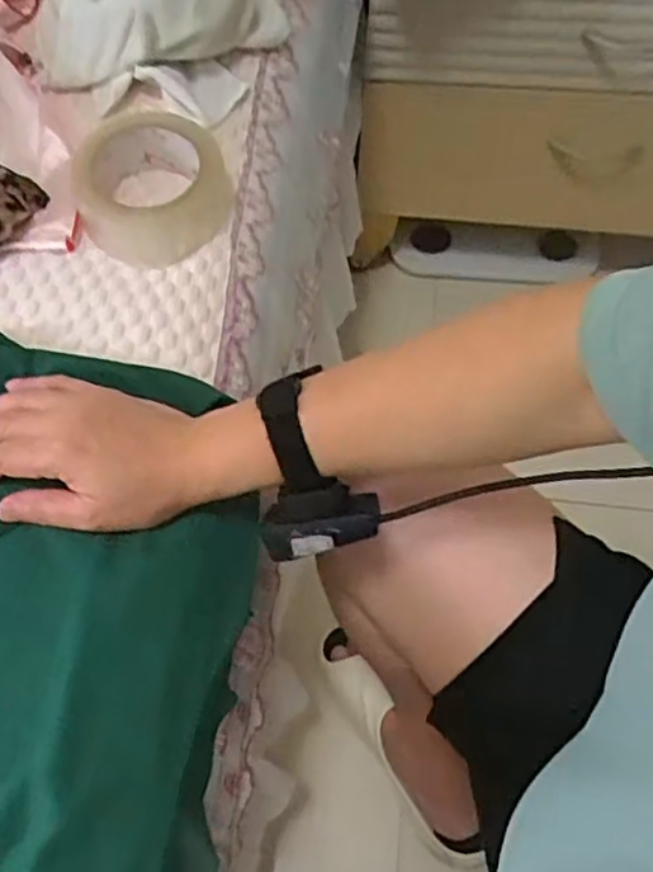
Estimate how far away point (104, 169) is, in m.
0.565
